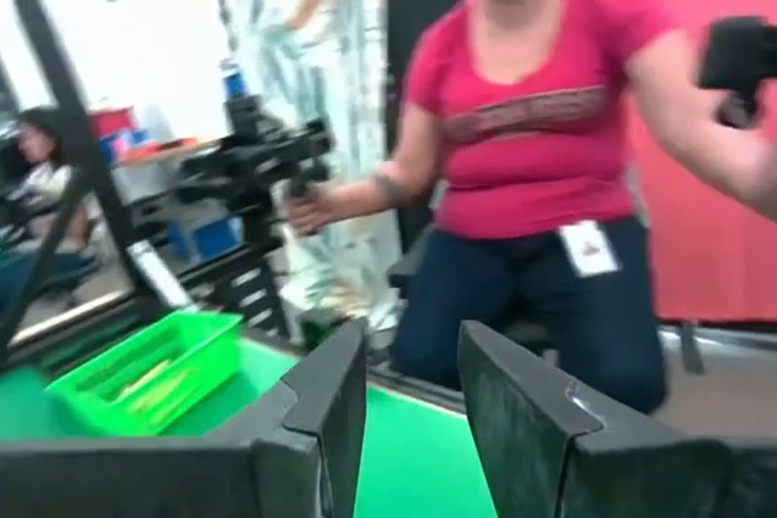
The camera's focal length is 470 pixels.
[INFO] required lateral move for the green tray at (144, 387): left
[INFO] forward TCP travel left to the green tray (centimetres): 25
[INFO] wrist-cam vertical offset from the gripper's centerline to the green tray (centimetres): 19 down
